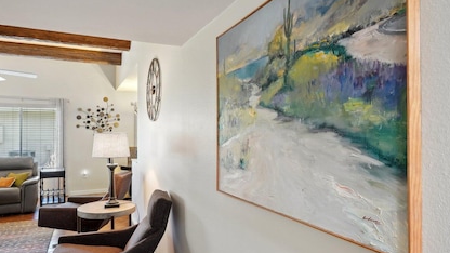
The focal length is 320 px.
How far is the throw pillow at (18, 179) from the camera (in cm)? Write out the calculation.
Edges: (7, 176), (30, 175)
Physical size: about 40.4 cm
Apparent size = sqrt((30 - 7)^2 + (176 - 175)^2) = 23 px
Depth = focal length * physical size / apparent size = 320 * 40.4 / 23 = 562.1 cm
